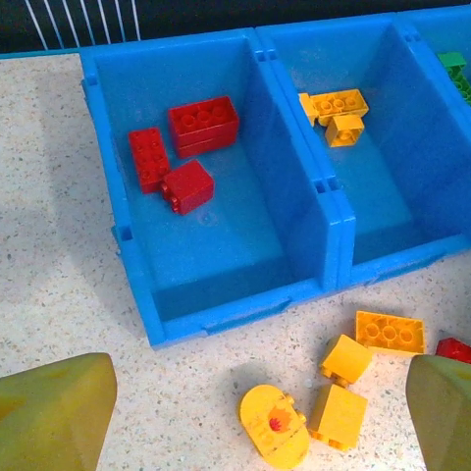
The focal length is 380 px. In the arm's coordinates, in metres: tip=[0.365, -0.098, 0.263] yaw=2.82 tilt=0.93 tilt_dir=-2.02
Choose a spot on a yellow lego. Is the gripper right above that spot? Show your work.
Yellow lego: pixel (275, 427)
Going straight down, the gripper lands at: (211, 406)
Error right in the image ≈ 0.047 m
Error up in the image ≈ -0.016 m
Image right, in the arm's axes = (cos(yaw), sin(yaw)) = (cos(2.82), sin(2.82)) = (-0.949, 0.316)
Image up, in the arm's axes = (-sin(yaw), cos(yaw)) = (-0.316, -0.949)
Move = error right · image right + error up · image up = 0.047 · (-0.949, 0.316) + (-0.016) · (-0.316, -0.949) = (-0.040, 0.030) m
New position = tip + move = (0.365, -0.098) + (-0.040, 0.030) = (0.325, -0.068) m
Length of the move = √((-0.040)² + 0.030²) = 0.050 m
Lined up (within 0.02 m)? 0.050 ≥ 0.02, so no
